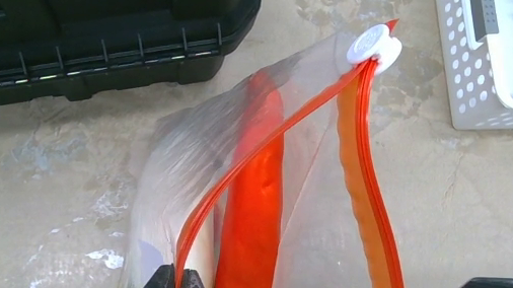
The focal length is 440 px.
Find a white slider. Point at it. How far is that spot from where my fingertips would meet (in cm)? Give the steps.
Where the fingertips would meet: pixel (179, 275), depth ≈ 14.8 cm
White slider: pixel (373, 47), depth ≈ 13.8 cm
Forward = object depth - fingertip depth = 13.8 - 14.8 = -1.0 cm
Right of the fingertips ≈ 6.2 cm
Down from the fingertips ≈ -7.4 cm
Straight-line distance = √(forward² + right² + down²) = √((-1.0)² + 6.2² + (-7.4)²) = 9.7 cm
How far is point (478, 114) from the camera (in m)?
0.394
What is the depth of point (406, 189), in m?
0.418
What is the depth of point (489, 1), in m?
0.359
